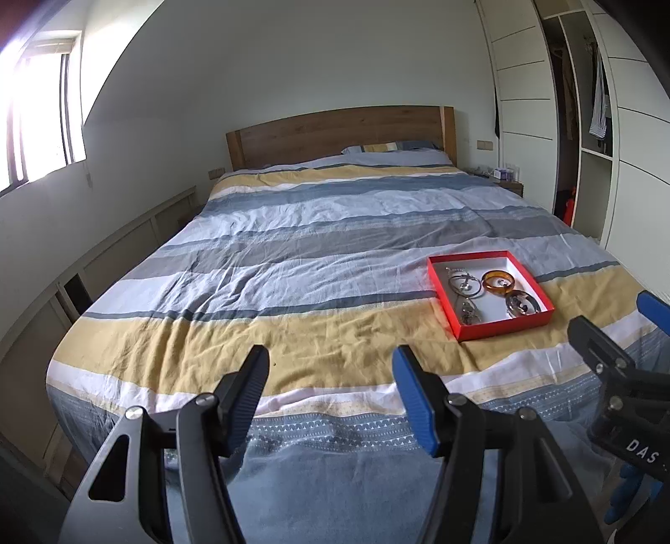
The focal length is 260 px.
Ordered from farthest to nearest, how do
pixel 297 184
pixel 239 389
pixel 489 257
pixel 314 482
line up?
1. pixel 297 184
2. pixel 489 257
3. pixel 314 482
4. pixel 239 389

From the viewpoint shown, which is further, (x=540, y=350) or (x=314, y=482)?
(x=540, y=350)

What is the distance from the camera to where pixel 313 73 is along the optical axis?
60.09 inches

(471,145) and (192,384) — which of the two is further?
(471,145)

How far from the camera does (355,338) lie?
1.272 feet

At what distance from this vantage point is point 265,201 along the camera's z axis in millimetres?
1260

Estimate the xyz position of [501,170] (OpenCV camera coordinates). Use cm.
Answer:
(138.2, -90.8, 161.6)

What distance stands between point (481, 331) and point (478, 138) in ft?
7.153

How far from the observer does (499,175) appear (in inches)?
64.11

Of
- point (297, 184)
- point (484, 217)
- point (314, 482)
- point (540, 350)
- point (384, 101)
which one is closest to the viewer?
point (314, 482)

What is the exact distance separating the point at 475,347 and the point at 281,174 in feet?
5.169

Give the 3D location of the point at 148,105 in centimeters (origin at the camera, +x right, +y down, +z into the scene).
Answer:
(-140.5, -135.5, 122.8)

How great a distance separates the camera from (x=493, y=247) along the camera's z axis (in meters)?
0.555

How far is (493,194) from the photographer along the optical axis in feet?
3.056

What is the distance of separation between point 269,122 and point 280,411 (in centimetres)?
206.2

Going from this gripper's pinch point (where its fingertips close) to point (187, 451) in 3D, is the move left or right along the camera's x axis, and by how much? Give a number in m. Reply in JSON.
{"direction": "left", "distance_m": 0.038}

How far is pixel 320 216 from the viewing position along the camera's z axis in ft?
2.999

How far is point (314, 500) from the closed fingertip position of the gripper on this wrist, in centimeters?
18.5

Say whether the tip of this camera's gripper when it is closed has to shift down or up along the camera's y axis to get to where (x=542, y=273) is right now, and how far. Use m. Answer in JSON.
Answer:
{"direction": "up", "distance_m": 0.055}

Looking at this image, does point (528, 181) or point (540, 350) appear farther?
point (528, 181)

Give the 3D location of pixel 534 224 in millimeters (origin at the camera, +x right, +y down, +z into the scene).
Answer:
(676, -189, 640)

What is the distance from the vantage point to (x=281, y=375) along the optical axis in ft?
1.121

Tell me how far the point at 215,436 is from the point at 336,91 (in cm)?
218.0

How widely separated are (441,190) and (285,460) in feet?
3.870

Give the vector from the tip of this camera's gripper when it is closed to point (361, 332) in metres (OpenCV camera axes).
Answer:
(0.048, 0.045, 0.268)

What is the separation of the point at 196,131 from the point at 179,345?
2.142 metres

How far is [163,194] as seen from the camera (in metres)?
1.595
